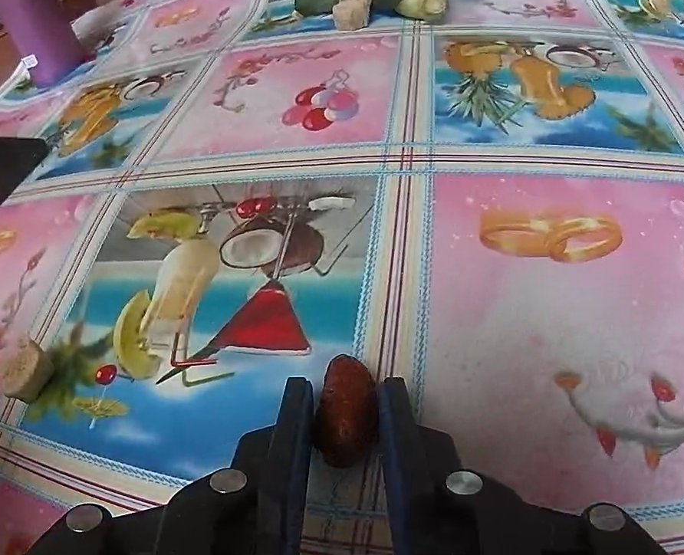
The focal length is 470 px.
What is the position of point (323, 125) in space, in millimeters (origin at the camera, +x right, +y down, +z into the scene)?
(-9, -74, 220)

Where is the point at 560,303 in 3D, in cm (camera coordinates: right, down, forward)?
(7.0, 0.8, 13.9)

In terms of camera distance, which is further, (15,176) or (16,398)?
(15,176)

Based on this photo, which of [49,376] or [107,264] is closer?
[49,376]

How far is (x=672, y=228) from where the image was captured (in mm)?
147

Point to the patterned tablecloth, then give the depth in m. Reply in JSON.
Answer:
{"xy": [536, 342], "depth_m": 0.132}

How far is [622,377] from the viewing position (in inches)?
4.69

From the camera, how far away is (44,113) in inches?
12.86

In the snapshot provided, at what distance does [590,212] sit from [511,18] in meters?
0.198

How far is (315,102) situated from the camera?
9.30 inches

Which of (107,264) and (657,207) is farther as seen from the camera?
(107,264)

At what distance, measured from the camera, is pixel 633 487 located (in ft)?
0.326

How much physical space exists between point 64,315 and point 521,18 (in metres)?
0.329

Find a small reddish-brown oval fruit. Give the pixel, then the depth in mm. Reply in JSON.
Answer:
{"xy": [348, 411], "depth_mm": 116}

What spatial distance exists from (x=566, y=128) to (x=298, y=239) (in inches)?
5.20

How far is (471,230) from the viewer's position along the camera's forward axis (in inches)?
6.43

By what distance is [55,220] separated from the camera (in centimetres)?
21.7

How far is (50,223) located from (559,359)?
0.244 meters

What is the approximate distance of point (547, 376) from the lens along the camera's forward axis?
0.125m
